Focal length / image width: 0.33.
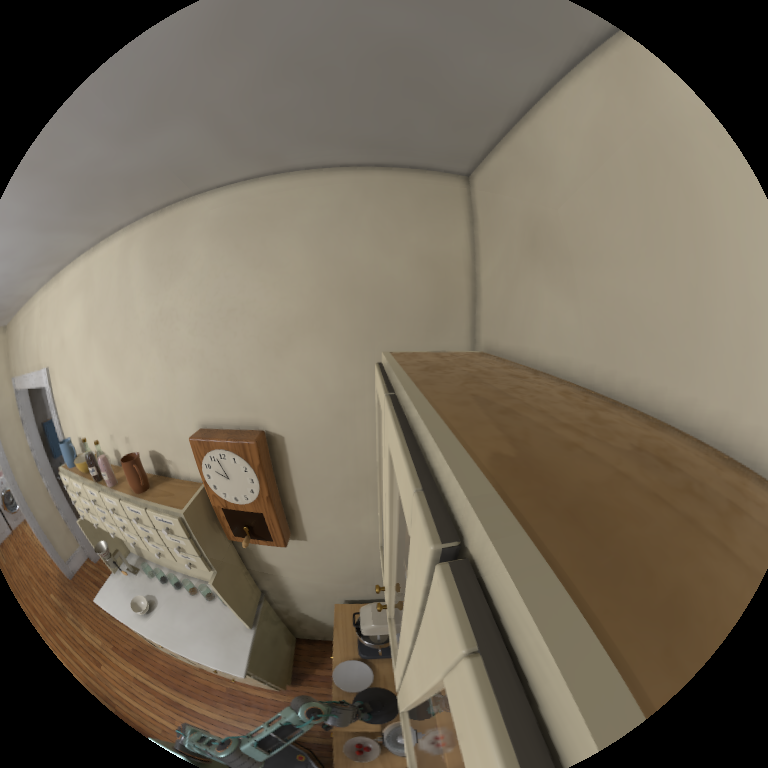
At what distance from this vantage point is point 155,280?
24.18 inches

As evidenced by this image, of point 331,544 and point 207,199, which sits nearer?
point 207,199

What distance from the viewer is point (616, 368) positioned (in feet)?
0.856

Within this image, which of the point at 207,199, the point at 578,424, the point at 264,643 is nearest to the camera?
the point at 578,424

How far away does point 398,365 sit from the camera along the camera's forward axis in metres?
0.502

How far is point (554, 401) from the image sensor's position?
0.276 m

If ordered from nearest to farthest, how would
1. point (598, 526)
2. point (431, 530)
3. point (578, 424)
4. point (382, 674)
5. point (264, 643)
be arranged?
point (598, 526) → point (431, 530) → point (578, 424) → point (382, 674) → point (264, 643)

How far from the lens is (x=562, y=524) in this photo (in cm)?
9.4

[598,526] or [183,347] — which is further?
[183,347]

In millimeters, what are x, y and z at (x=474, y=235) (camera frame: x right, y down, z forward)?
(286, -469, 684)

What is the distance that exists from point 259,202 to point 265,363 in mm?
527

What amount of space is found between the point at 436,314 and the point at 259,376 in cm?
58.0

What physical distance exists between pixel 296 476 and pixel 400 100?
1.135m

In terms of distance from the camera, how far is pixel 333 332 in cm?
73.2

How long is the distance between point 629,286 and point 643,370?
115 millimetres

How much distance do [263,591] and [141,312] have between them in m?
1.554

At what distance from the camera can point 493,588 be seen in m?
0.082

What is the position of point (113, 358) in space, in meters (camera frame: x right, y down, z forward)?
(-1.157, -0.109, 0.655)

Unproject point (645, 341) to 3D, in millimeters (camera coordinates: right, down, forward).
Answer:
(336, -55, 204)

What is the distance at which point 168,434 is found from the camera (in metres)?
0.761

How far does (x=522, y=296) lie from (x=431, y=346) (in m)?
0.329

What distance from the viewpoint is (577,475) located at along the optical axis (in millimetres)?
130
